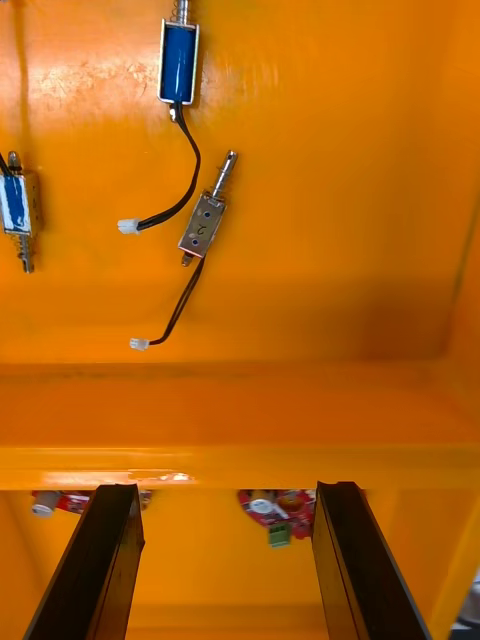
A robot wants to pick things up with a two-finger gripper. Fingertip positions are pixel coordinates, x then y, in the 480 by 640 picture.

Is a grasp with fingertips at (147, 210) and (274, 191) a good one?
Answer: No

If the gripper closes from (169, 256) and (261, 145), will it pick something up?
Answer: Yes

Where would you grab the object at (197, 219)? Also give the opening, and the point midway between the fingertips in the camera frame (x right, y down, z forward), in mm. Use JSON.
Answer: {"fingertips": [[161, 265], [272, 134]], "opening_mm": 87, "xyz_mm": [-9, -53, 199]}

